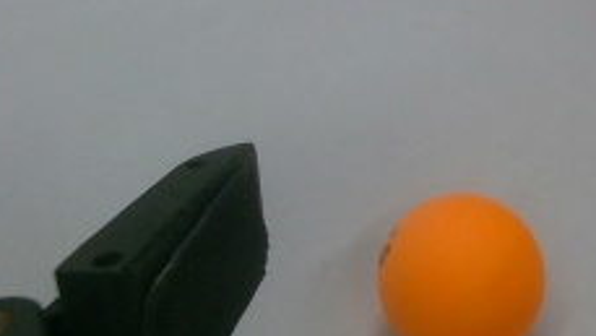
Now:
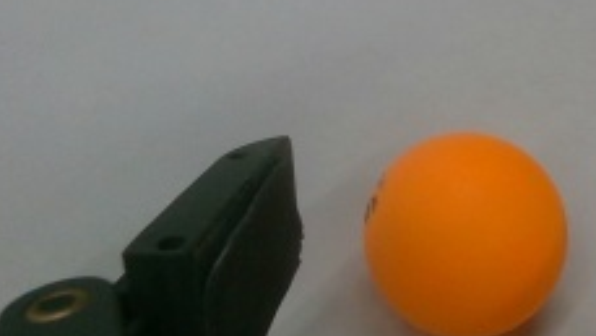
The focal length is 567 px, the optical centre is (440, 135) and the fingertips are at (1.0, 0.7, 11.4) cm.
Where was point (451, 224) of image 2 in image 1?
[451, 263]
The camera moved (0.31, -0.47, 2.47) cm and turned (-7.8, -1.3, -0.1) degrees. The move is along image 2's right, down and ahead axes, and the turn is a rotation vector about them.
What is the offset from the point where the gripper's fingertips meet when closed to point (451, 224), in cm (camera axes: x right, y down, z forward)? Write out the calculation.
In image 1: (451, 263)
Lens distortion: small
With the camera's turn undone = (451, 263) rotated by (7.8, 1.3, 0.1) degrees = (463, 184)
Shift in y = 184 - 224 = -40 px
Pixels from centre = 184 - 135 = 49 px
Depth = (focal length * move down - pixels from centre * move ahead) / shift = (567 * (-0.47) - 49 * 2.47) / (-40) = (-266.49 - 121.03) / (-40) = -387.52 / (-40) = 9.7 cm
Right of the camera = (x - centre x) * depth / focal length = (451 - 440) * 9.7 / 567 = 0.2 cm
Down from the camera = (y - centre y) * depth / focal length = (224 - 135) * 9.7 / 567 = 1.5 cm
From the fingertips = (right, down, depth) - fingertips = (0.2, 1.5, 9.7) - (1.0, 0.7, 11.4) = (-0.8, 0.8, -1.7) cm
Between the fingers? yes
